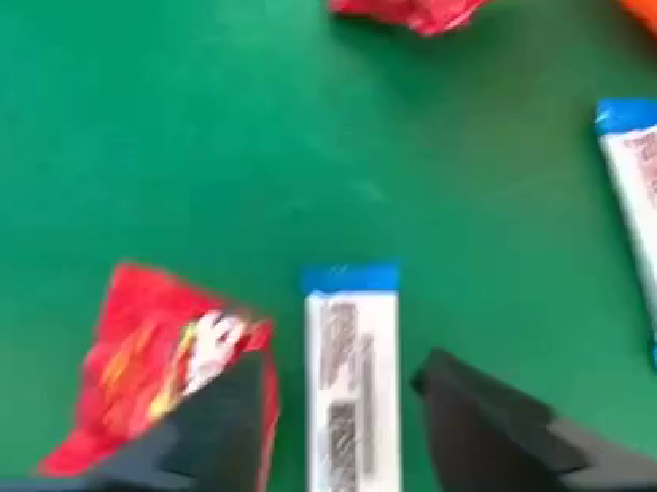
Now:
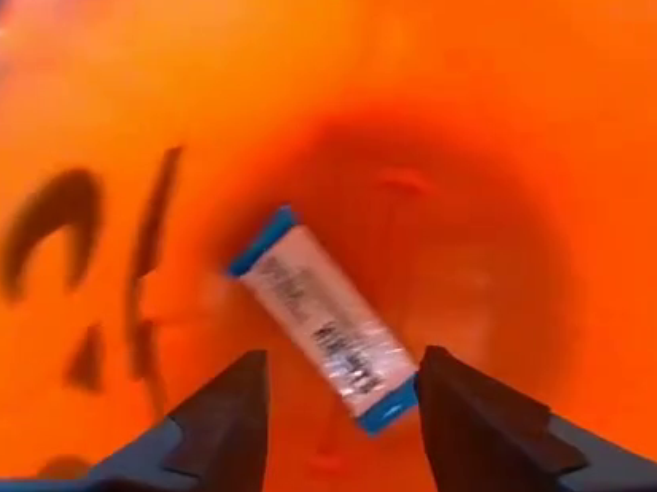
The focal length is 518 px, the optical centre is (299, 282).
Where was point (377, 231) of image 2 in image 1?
out of view
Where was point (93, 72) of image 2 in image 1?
out of view
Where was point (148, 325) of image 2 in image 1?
out of view
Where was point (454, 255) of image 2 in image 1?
out of view
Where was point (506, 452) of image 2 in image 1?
on the gripper
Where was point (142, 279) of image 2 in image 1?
out of view
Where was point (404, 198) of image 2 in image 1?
out of view
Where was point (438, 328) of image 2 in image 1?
out of view
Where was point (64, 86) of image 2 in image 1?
out of view
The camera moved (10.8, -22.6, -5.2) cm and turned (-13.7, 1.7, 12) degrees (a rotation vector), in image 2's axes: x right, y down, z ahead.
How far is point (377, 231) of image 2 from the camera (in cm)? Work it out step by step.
In image 1: out of view, so can't triangulate
Estimated depth ~ 19.4 cm
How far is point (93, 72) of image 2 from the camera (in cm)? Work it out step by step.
In image 1: out of view, so can't triangulate
Estimated depth ~ 8.2 cm
